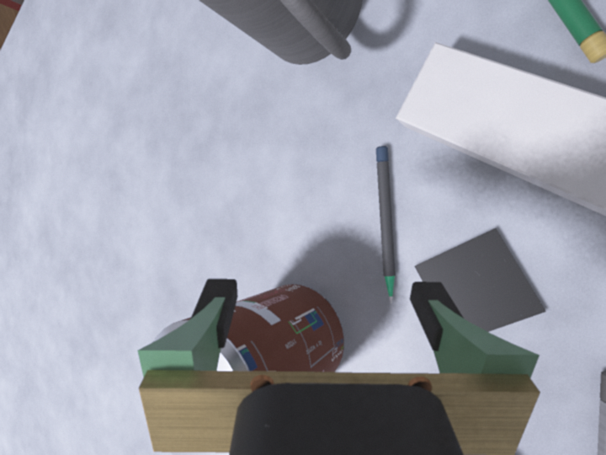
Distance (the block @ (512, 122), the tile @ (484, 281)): 8.7 cm
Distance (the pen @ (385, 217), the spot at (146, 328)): 25.9 cm
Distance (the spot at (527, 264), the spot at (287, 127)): 17.8 cm
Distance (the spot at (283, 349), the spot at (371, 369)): 8.7 cm
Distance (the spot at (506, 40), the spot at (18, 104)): 52.5 cm
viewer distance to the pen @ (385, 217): 22.9 cm
